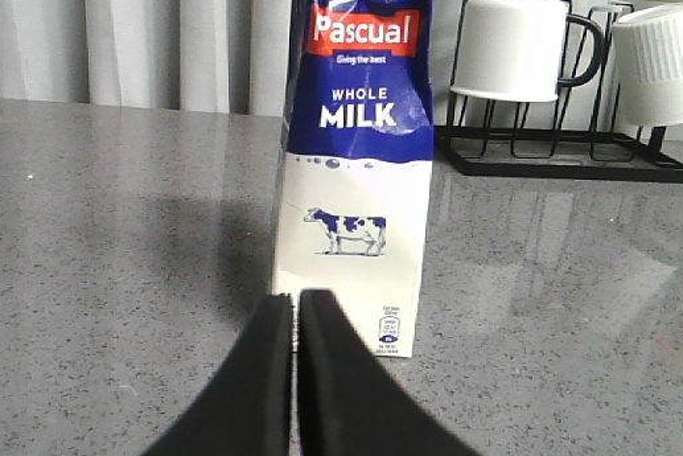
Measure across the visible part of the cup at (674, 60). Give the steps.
Physical span ≈ 10.8 cm
Endpoints: (669, 5), (681, 122)
Span in the image = √((681 - 669)² + (122 - 5)²) = 118 px
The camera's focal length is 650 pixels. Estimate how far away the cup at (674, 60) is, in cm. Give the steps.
Depth = focal length · physical span / span in the image = 650 · 10.8 / 118 = 59.5 cm
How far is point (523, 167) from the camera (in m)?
0.626
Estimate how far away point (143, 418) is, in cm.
27.7
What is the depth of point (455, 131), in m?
0.724
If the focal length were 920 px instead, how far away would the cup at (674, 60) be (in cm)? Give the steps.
Depth = focal length · physical span / span in the image = 920 · 10.8 / 118 = 84.2 cm
